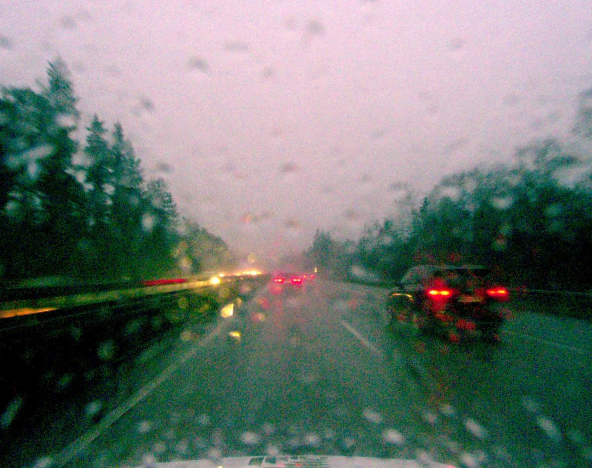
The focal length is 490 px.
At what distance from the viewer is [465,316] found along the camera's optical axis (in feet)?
30.2

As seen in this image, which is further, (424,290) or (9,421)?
(424,290)

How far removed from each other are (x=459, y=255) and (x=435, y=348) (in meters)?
1.83

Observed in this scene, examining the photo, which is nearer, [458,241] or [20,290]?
[20,290]

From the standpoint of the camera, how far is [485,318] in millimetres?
9170

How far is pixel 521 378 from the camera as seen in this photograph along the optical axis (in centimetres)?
896

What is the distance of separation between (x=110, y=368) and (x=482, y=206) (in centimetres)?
721

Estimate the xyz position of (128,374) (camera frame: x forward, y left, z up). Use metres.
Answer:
(7.20, 2.56, -2.11)

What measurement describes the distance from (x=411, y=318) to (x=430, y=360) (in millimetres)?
891

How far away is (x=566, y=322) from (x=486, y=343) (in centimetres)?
207

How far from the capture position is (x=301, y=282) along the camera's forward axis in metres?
29.7

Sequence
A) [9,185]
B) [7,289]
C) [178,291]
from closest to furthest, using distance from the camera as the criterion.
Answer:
[7,289], [178,291], [9,185]

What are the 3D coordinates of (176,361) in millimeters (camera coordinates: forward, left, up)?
(8249, 2076, -2184)

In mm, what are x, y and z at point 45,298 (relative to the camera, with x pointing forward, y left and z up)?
(7644, 4023, -1028)

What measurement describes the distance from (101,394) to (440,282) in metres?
6.29

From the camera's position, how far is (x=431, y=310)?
943 cm

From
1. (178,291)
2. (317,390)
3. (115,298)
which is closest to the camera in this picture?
(317,390)

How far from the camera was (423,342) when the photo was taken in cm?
939

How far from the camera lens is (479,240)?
30.7ft

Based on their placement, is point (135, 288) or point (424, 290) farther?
point (135, 288)

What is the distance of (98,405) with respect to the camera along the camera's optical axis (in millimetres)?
5635

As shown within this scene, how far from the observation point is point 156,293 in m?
15.7

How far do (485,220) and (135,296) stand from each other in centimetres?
903
